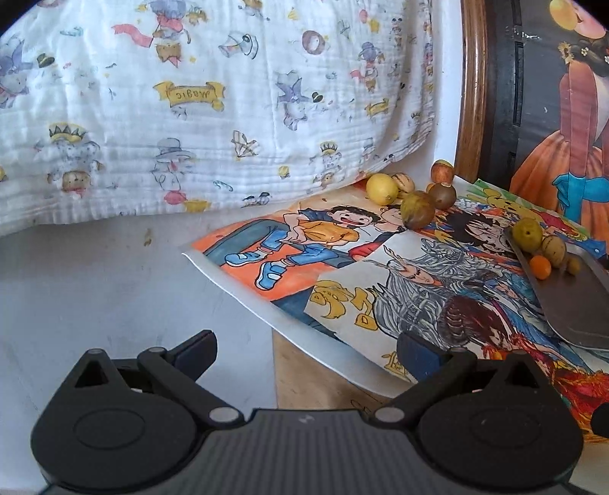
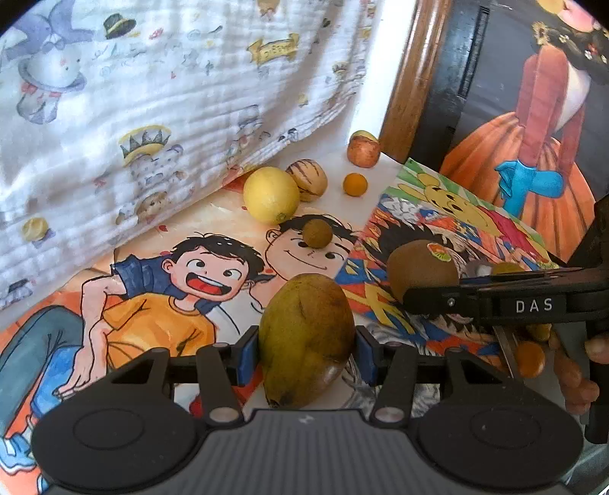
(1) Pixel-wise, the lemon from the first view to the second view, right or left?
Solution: left
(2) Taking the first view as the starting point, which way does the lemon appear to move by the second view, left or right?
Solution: left
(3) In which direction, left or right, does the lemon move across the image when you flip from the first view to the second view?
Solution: left
